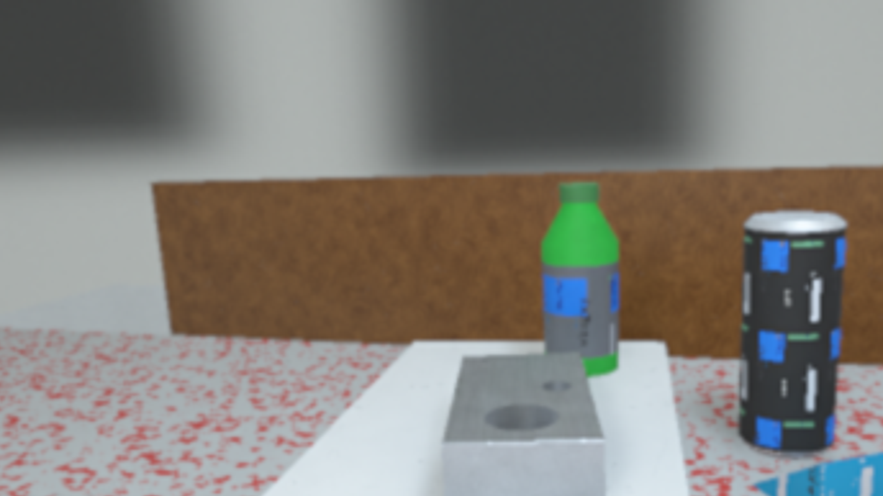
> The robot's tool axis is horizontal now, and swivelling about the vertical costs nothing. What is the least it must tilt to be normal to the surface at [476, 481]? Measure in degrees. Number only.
0
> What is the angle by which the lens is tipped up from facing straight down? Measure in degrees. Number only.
82
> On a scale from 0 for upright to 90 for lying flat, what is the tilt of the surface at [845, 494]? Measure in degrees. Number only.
0
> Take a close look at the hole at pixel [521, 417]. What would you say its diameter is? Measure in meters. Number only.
0.039
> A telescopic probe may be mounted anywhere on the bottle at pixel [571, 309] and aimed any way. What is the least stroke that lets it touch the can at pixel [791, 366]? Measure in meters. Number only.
0.140
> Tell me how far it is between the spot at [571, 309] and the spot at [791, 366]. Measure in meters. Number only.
0.196
